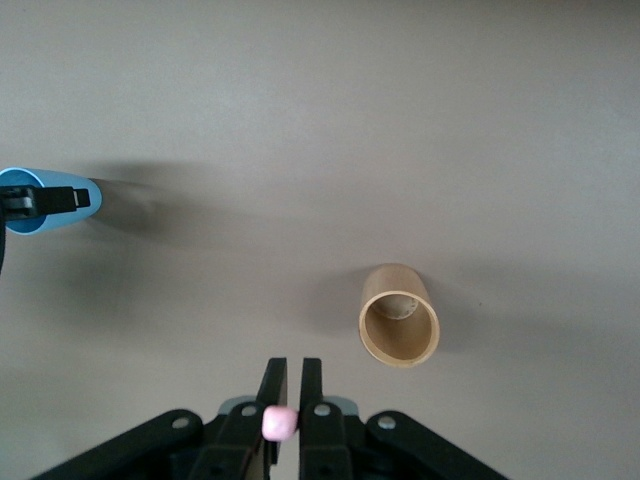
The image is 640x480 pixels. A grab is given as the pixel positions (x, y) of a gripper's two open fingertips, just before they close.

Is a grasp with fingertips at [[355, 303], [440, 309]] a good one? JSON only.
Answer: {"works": true}

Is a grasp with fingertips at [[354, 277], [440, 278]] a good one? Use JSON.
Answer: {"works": false, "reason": "slips"}

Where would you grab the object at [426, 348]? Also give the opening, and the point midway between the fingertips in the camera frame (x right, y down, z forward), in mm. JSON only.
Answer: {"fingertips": [[359, 296], [427, 288]], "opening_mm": 90, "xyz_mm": [93, 67, 509]}

